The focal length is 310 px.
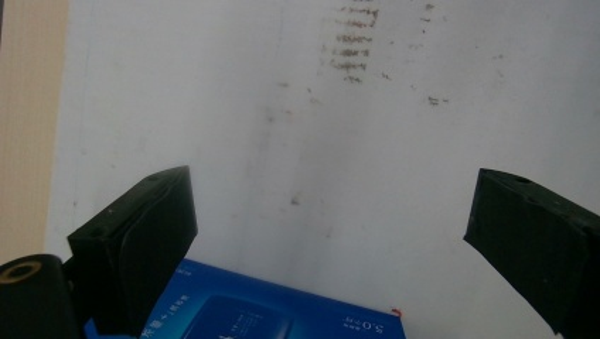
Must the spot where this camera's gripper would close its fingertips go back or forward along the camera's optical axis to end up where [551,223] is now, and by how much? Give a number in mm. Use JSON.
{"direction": "back", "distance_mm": 49}

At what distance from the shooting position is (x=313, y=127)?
26.5 cm

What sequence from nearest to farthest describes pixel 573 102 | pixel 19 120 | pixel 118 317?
pixel 118 317
pixel 573 102
pixel 19 120

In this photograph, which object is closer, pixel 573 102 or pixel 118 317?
pixel 118 317

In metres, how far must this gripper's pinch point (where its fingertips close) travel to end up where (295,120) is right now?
0.162

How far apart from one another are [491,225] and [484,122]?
199mm

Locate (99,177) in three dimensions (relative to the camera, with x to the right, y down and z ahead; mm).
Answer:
(-195, 7, 297)

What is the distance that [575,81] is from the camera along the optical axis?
0.237 metres

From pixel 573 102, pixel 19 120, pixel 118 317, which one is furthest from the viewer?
pixel 19 120

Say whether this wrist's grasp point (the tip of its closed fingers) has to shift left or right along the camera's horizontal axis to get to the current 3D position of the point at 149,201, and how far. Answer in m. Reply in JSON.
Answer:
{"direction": "left", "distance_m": 0.044}

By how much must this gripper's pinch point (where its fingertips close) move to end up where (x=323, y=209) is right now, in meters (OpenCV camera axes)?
(0.011, 0.028, 0.158)

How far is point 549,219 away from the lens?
0.065 metres

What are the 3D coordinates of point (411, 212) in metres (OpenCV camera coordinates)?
(0.094, 0.037, 0.262)

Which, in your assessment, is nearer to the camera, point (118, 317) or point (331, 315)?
point (118, 317)

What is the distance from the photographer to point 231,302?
23.5 centimetres

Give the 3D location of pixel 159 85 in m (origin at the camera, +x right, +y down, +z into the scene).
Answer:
(-0.129, -0.077, 0.280)

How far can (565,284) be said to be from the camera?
0.204ft

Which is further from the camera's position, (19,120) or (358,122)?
(19,120)

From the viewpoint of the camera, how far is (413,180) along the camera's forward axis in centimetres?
25.9

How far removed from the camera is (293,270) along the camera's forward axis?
0.280m

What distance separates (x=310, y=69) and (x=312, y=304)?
0.200 metres

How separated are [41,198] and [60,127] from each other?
0.274 feet

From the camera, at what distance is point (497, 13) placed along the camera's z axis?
239 mm

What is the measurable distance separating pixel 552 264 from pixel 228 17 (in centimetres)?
27.8

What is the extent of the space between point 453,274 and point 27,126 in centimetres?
43.8

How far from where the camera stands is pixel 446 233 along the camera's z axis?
26.0 cm

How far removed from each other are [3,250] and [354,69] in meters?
0.423
